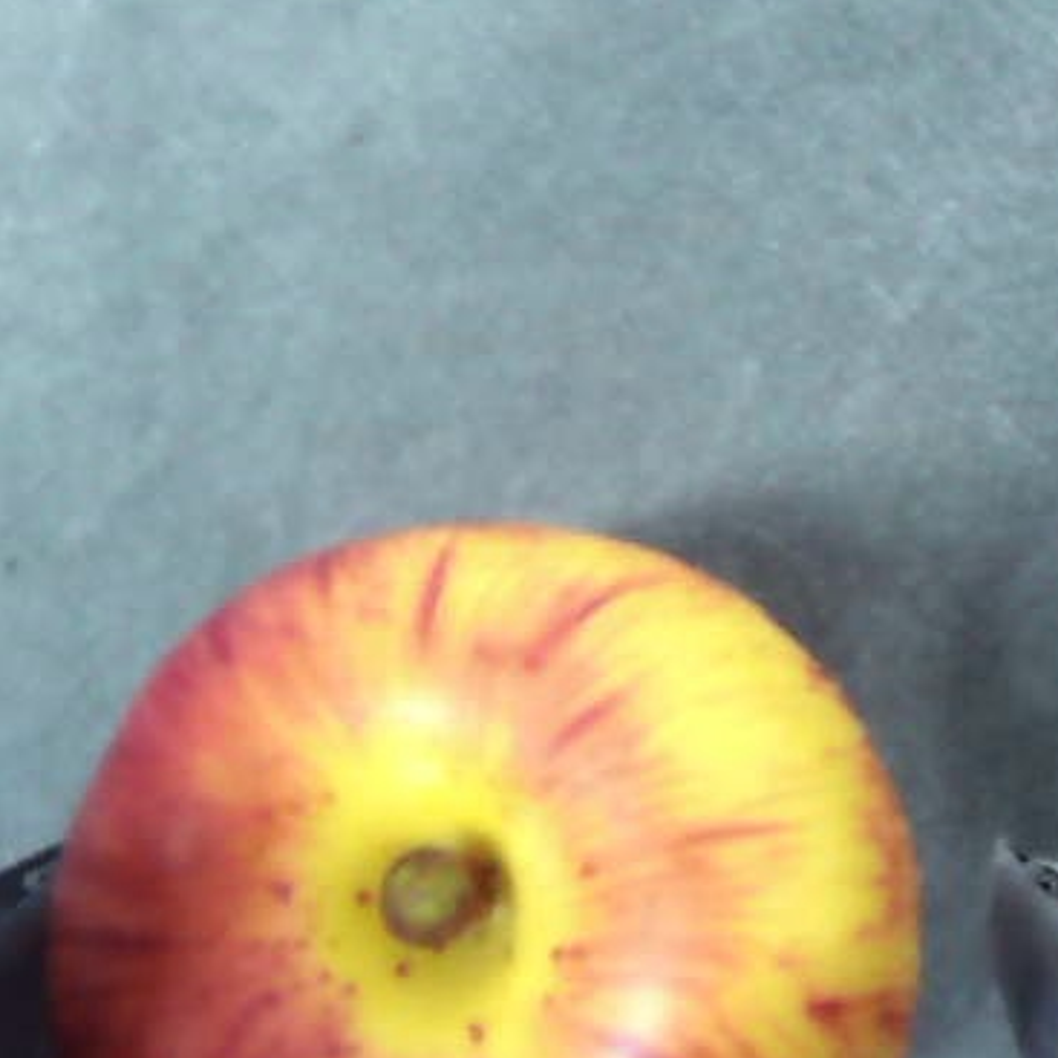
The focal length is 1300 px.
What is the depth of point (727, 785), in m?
0.09
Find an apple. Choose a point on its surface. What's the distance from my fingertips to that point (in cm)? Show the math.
Where the fingertips would meet: at (569, 878), depth ≈ 13.4 cm
Apple: at (485, 883), depth ≈ 9.0 cm
Ahead = object depth - fingertip depth = 9.0 - 13.4 = -4.4 cm
Right of the fingertips ≈ -0.6 cm
Down from the fingertips ≈ -0.8 cm
Distance = sqrt(ahead^2 + right^2 + down^2) = sqrt((-4.4)^2 + (-0.6)^2 + (-0.8)^2) = 4.5 cm
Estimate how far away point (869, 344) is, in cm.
15.0
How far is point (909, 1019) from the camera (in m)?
0.09
